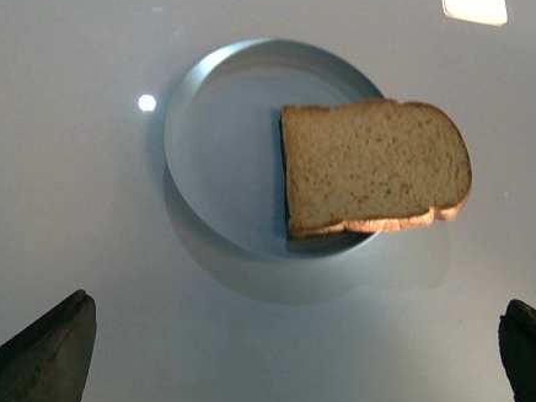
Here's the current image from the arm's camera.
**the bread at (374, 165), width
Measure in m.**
Looks like 0.142 meters.

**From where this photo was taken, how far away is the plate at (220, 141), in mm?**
Roughly 400 millimeters.

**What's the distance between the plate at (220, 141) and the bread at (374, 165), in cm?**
~12.3 centimeters

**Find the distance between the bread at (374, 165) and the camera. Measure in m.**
Its depth is about 0.379 meters.

